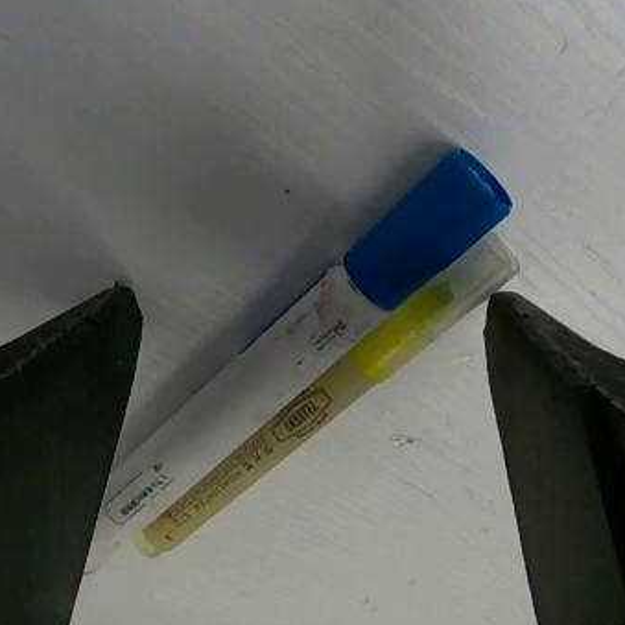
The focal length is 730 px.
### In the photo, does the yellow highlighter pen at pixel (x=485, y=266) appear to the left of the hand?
No

